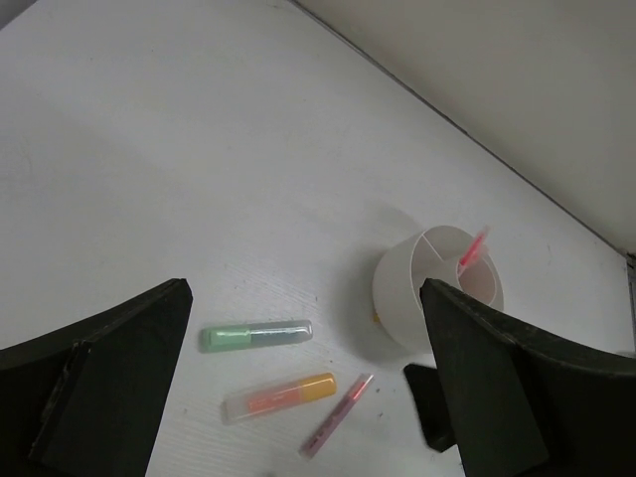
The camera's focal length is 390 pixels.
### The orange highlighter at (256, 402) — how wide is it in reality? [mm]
23

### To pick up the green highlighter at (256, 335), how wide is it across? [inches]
0.9

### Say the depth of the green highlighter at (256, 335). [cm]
39.7

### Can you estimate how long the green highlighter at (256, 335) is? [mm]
120

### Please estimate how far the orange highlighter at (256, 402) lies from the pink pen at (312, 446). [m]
0.079

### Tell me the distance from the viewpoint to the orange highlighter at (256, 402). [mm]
378

